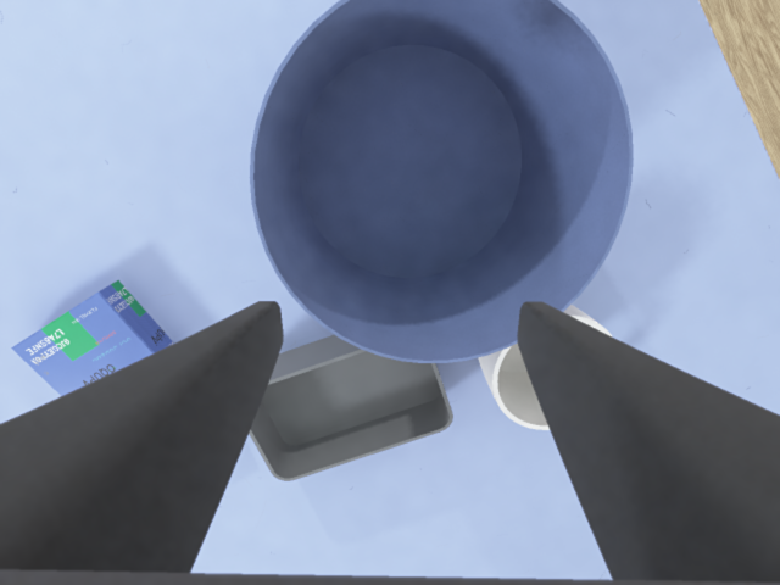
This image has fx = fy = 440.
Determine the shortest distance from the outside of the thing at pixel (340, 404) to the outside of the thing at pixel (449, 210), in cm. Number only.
2.3
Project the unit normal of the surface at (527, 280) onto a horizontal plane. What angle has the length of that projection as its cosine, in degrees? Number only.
1
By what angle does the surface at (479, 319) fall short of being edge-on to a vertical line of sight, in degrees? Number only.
1
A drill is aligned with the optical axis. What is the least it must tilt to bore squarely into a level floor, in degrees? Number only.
20
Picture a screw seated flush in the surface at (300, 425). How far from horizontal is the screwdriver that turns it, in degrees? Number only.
90
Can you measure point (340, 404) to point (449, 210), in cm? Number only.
15.0
